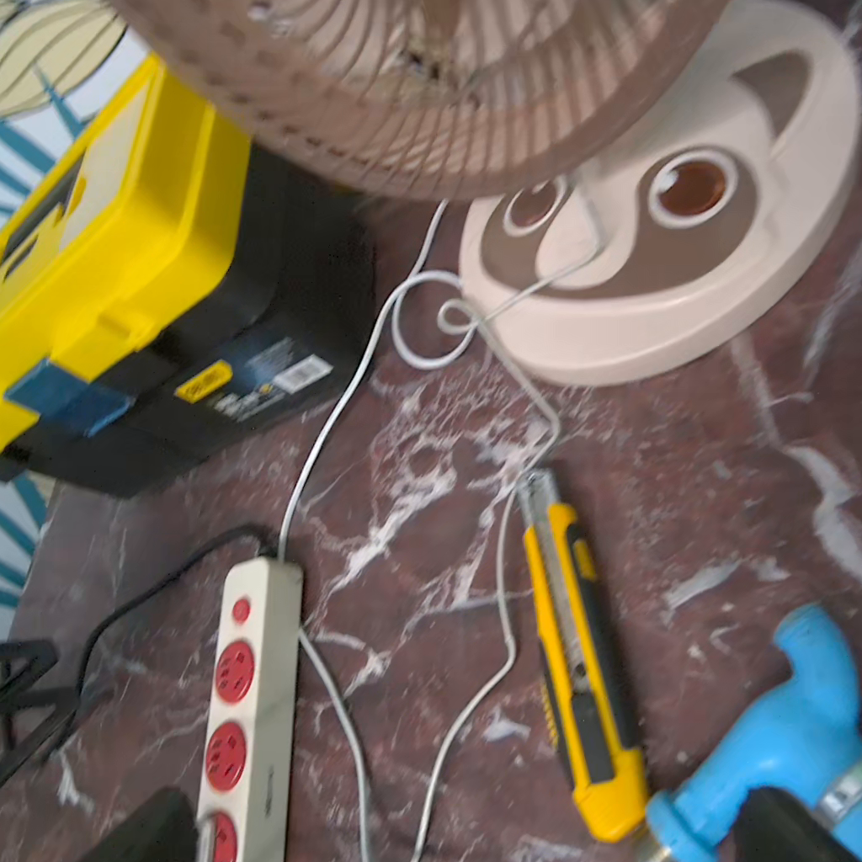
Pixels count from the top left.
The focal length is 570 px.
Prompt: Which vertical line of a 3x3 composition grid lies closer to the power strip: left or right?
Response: left

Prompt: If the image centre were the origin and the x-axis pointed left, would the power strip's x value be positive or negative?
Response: positive

